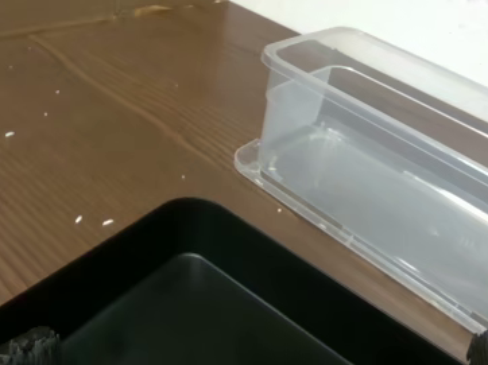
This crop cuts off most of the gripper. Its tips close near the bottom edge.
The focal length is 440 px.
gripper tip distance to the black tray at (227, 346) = 15.3 centimeters
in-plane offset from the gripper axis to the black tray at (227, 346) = 2.1 centimeters to the left, then 10.6 centimeters down
